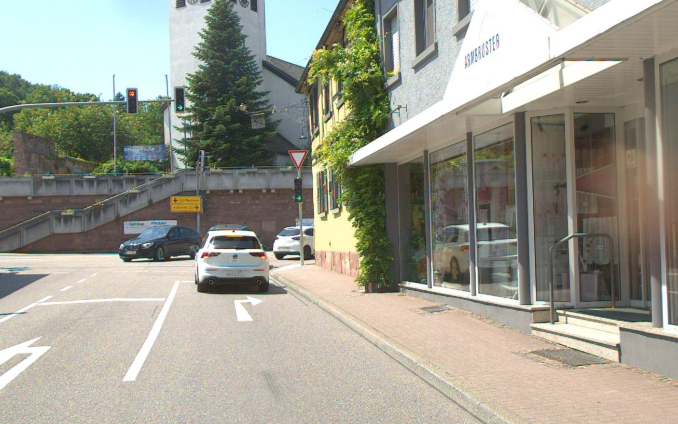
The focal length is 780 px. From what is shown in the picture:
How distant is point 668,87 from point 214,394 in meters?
5.29

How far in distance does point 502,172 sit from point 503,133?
89 cm

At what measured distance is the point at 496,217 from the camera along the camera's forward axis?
1273 centimetres

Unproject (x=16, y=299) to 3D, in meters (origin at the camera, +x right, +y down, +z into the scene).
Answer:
(-7.38, 1.90, 17.80)

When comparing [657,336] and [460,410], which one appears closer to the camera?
[460,410]

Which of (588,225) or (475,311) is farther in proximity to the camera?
(475,311)

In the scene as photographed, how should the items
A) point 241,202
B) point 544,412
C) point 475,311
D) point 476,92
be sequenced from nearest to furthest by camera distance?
1. point 544,412
2. point 476,92
3. point 475,311
4. point 241,202

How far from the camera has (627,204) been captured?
9.97 m

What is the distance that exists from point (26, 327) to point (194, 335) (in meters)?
3.07

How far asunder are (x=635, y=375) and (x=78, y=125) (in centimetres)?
7025

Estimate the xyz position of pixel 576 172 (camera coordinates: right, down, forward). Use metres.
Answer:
(3.02, -0.48, 9.92)

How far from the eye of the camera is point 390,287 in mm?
16333

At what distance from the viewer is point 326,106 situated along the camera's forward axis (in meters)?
24.3

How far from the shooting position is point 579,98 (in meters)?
9.54

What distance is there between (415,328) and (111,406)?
199 inches

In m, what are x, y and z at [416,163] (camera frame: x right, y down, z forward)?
(1.65, -0.99, 16.68)

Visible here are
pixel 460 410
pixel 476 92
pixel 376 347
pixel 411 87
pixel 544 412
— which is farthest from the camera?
pixel 411 87

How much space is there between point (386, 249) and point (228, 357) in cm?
736

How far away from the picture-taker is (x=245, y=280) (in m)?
18.4

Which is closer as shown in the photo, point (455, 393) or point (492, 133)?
point (455, 393)

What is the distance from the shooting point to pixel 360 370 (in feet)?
28.1

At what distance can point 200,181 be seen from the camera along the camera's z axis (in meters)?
52.8

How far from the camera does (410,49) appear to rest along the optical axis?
14.6m
